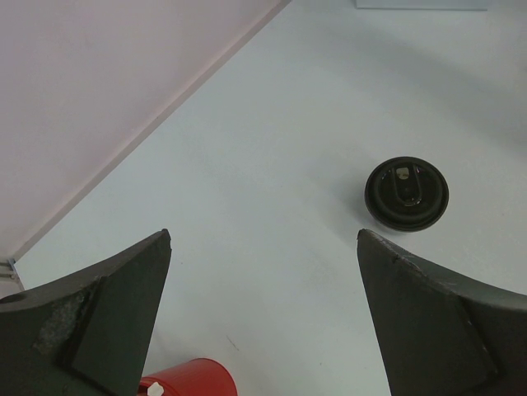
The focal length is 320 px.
> Locate the round black sip lid in 3D relative to the camera. Output x, y, z in cm, where the axes are x right, y down, z forward.
(15.9, -1.0, 36.1)
> Report the vector from the camera to the red cup as three numbers in cm, with axes x right, y down, z forward.
(-7.8, 21.4, 38.6)
